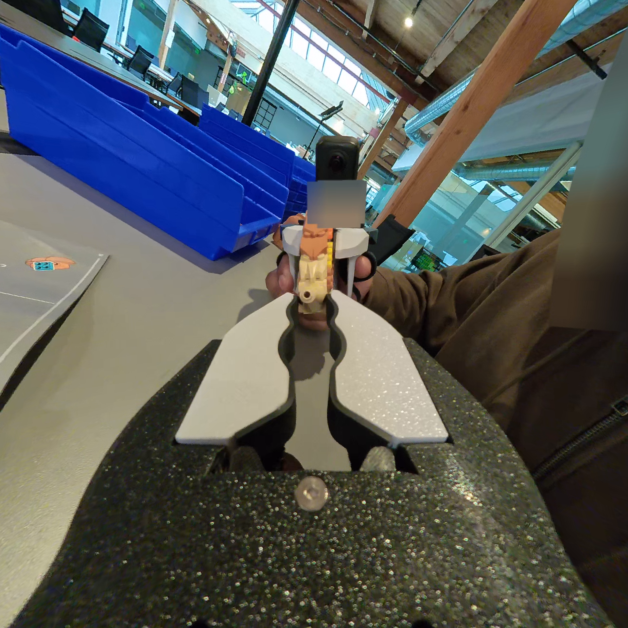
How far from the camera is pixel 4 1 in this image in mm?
1734

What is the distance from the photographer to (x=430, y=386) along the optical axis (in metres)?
0.076

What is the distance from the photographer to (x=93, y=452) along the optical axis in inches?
4.98

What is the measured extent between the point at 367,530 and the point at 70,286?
23.5cm

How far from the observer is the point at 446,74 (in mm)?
4184

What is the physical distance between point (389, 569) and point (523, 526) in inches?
1.10

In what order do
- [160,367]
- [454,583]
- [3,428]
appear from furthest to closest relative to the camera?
[160,367] → [3,428] → [454,583]

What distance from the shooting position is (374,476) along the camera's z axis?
0.171ft

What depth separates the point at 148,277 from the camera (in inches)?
9.68

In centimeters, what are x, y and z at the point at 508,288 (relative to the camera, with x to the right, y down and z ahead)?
(24.2, -3.2, 32.9)

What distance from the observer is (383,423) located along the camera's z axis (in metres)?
0.067

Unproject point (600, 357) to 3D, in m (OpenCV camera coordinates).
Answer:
(0.248, 0.038, 0.228)

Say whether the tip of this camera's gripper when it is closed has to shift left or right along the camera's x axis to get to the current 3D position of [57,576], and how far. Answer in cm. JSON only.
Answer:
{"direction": "left", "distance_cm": 4.1}

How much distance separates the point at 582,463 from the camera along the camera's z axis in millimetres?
203

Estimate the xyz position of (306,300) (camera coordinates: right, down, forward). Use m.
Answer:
(-0.004, -0.007, 0.136)

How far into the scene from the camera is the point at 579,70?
273.9 centimetres

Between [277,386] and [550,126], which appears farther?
[550,126]

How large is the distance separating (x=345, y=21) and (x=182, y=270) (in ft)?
20.634

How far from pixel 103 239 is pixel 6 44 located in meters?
0.213

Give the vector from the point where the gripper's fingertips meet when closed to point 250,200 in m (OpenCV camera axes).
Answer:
(-0.114, -0.195, 0.330)

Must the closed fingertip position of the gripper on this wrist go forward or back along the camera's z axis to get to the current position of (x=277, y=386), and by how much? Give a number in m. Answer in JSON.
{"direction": "back", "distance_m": 0.068}

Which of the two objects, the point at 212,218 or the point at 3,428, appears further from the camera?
the point at 212,218

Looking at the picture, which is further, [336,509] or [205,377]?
[205,377]

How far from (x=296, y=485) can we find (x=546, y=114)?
14.481 feet

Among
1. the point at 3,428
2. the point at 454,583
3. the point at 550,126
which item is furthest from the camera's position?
the point at 550,126

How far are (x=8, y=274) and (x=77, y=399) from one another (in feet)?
0.337

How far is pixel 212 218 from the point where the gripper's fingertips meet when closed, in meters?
0.221
